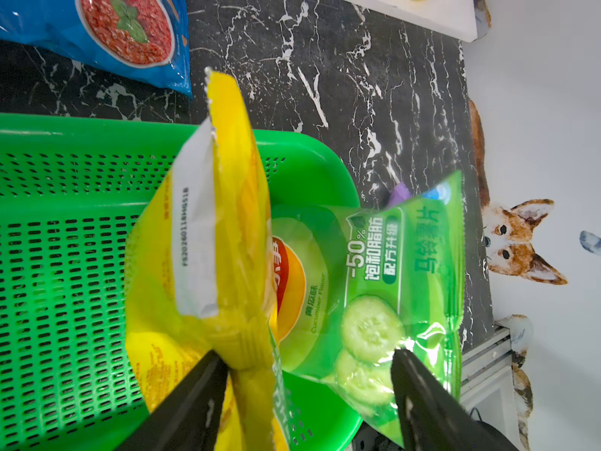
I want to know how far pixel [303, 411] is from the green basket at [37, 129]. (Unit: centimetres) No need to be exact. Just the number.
28
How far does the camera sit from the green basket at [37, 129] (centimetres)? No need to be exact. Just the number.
15
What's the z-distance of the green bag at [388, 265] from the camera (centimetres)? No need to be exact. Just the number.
15
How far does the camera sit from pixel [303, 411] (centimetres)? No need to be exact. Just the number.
24
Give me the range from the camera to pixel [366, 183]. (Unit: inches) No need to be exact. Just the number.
14
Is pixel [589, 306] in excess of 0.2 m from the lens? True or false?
true
